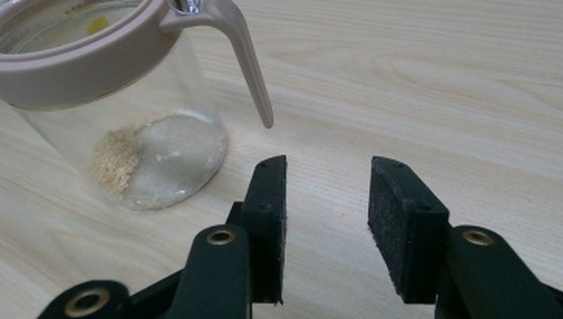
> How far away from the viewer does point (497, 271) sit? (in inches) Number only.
2.2
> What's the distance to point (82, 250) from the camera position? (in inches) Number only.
6.9
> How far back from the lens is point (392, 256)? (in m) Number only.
0.081
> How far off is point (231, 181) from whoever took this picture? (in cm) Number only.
18.8
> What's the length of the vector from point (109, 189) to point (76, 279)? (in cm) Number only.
4.5
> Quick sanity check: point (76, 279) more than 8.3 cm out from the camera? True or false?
True.
